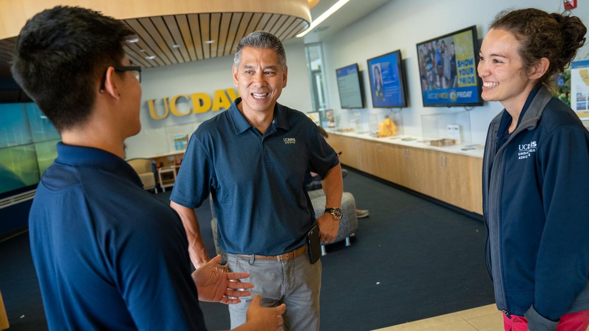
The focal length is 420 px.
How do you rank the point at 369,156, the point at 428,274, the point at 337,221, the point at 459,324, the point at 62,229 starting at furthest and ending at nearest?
the point at 369,156
the point at 428,274
the point at 459,324
the point at 337,221
the point at 62,229

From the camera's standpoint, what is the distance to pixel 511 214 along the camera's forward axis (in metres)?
1.53

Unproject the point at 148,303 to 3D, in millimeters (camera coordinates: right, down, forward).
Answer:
(-285, 270, 829)

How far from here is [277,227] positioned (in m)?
1.88

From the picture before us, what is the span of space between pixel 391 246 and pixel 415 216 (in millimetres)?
1174

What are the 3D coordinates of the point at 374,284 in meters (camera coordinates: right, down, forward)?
(0.77, 1.14, 4.05)

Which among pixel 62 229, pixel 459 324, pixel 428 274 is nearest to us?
pixel 62 229

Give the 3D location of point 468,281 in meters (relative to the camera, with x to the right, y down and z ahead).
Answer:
(1.56, 1.04, 3.80)

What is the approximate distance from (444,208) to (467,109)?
1515 millimetres

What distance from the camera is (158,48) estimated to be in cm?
748

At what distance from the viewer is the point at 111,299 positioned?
84cm

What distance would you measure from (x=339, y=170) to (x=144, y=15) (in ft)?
11.3

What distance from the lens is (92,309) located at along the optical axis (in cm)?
84

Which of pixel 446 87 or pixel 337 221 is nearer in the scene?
pixel 337 221

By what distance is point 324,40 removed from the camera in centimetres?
1259

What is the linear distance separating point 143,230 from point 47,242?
9.4 inches

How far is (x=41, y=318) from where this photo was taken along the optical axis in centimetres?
415

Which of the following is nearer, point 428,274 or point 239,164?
point 239,164

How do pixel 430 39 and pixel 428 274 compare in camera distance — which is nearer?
pixel 428 274

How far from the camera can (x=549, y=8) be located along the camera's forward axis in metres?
4.53

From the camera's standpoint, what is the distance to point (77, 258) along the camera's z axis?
82 cm

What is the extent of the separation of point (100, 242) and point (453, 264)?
4.00 m

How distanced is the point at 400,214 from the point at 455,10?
3.10m
